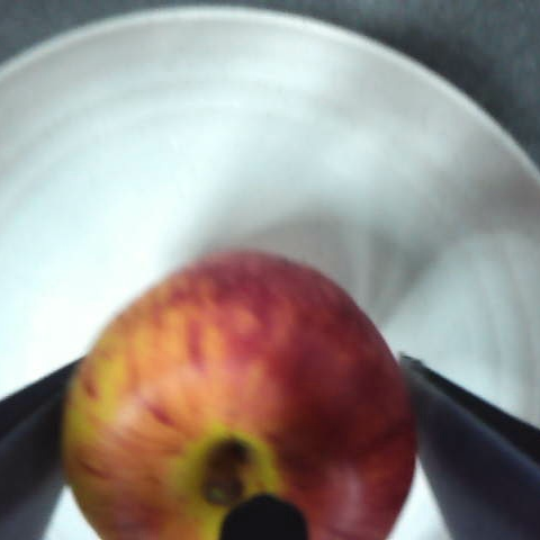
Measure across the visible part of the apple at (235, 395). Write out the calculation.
Real size ≈ 6.5 cm
Endpoints: (66, 395), (406, 395)
Size in the image = 406 - 66 = 340 px
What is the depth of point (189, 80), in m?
0.13
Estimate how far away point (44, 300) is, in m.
0.15
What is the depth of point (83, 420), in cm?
9.2
